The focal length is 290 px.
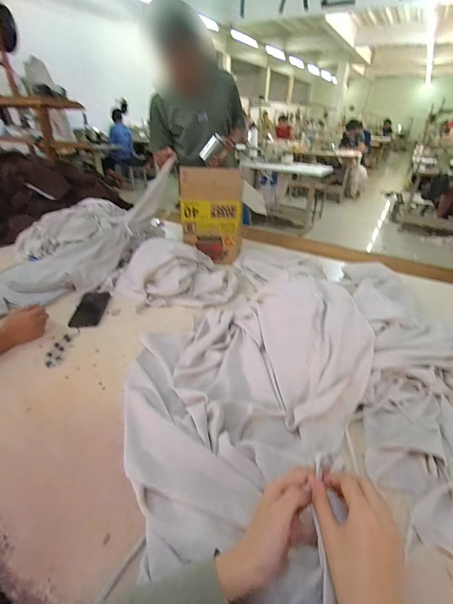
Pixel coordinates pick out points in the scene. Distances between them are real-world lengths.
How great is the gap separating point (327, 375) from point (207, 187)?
74.0cm

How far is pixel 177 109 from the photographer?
4.406 ft

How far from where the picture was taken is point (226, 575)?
27.8cm

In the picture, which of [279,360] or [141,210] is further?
[141,210]

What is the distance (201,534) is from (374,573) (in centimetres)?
20.8

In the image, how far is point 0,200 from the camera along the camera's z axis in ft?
4.208

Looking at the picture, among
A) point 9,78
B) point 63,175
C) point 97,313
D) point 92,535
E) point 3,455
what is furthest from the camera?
point 9,78

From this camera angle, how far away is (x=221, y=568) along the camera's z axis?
0.283 m

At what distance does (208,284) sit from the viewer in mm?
902

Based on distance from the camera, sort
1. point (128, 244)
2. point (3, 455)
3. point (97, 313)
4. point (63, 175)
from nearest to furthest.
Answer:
point (3, 455) < point (97, 313) < point (128, 244) < point (63, 175)

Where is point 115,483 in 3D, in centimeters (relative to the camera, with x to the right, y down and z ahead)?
(-17.2, 28.0, 44.8)

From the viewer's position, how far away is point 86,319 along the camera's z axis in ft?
2.586

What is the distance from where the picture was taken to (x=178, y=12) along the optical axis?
1125mm

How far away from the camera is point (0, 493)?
43.6cm

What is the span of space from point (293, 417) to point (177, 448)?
0.206m

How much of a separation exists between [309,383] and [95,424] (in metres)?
0.405

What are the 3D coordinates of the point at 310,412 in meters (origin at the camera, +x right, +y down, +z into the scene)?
(0.149, 0.197, 0.516)

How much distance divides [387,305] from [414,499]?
14.56 inches

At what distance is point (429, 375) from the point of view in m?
0.542

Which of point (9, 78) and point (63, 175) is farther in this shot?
point (9, 78)

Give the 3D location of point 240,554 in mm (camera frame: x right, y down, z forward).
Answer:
(14, 251, 288)

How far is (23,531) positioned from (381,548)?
0.450m

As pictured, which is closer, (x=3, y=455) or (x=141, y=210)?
(x=3, y=455)
